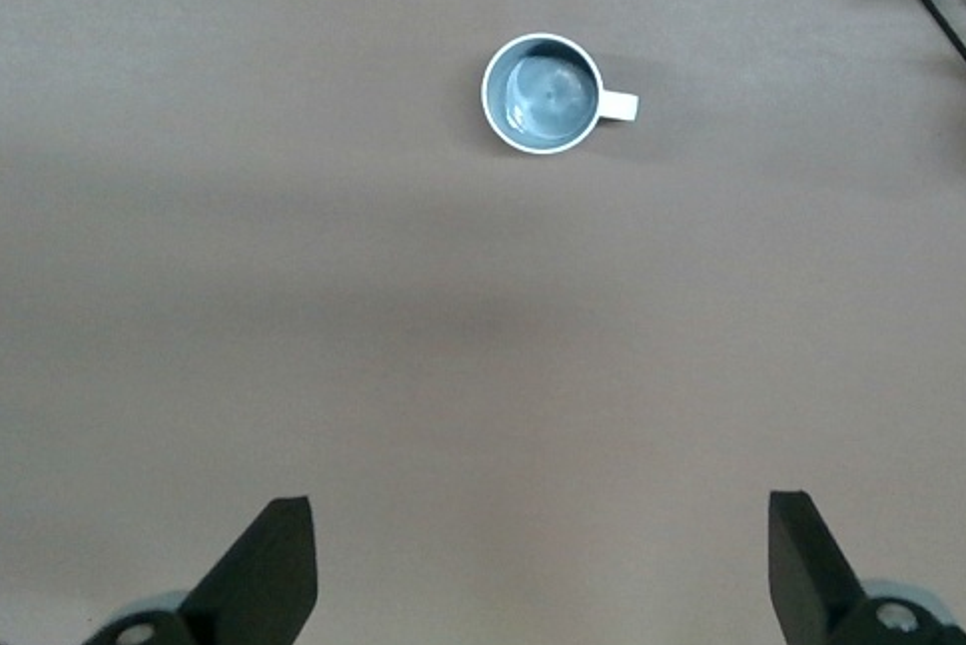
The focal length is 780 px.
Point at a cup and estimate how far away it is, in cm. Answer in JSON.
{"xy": [545, 98], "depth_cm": 62.1}
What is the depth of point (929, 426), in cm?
65.9
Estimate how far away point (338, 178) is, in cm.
63.8
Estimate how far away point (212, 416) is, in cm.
67.6
